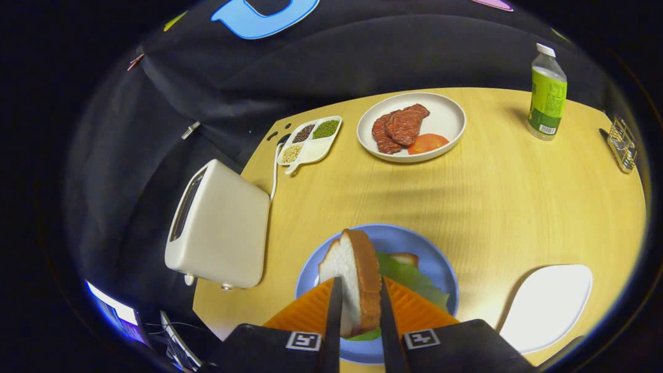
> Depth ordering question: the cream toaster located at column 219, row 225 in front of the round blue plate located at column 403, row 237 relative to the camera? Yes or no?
no
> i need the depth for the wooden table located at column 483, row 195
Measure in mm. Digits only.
207
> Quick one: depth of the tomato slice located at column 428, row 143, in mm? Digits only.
294
